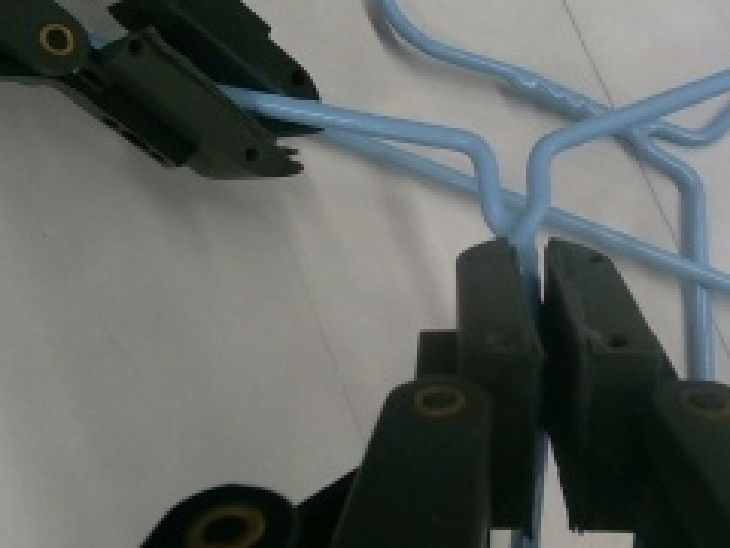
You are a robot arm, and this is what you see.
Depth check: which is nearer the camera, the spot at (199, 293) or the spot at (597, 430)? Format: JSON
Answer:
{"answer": "spot at (597, 430)"}
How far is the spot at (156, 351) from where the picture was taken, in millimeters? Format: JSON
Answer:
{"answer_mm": 171}
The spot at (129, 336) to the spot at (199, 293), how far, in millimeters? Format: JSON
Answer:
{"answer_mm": 20}
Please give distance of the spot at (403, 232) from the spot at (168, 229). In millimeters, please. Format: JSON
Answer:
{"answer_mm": 59}
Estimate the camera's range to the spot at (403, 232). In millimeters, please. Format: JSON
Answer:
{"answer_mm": 168}
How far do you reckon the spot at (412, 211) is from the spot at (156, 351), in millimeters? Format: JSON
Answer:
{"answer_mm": 71}
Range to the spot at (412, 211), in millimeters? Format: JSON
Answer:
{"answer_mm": 168}
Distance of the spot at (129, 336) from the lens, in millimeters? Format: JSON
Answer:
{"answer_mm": 173}
